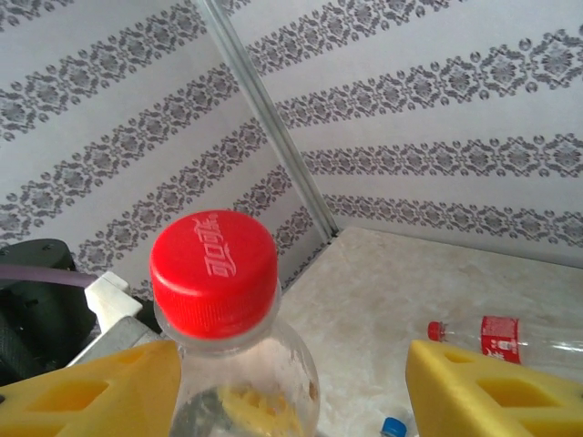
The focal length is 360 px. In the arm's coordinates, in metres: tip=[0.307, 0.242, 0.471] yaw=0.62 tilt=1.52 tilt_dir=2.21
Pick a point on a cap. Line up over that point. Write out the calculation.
Cap: at (191, 277)
Going straight down, the gripper lands at: (294, 357)
Offset right in the picture ≈ -0.008 m
Offset up in the picture ≈ -0.002 m
Picture right, in the arm's axes = (cos(yaw), sin(yaw)) = (cos(0.62), sin(0.62)) = (0.814, 0.581)
Picture up, in the arm's axes = (-sin(yaw), cos(yaw)) = (-0.581, 0.814)
Move = offset right × picture right + offset up × picture up = -0.008 × (0.814, 0.581) + (-0.002) × (-0.581, 0.814) = (-0.005, -0.006) m
Goal = tip + move = (0.307, 0.242) + (-0.005, -0.006) = (0.302, 0.236) m
Distance to move = √((-0.005)² + (-0.006)²) = 0.008 m
Lined up to begin with (within 0.02 m)? 0.008 < 0.02, so yes
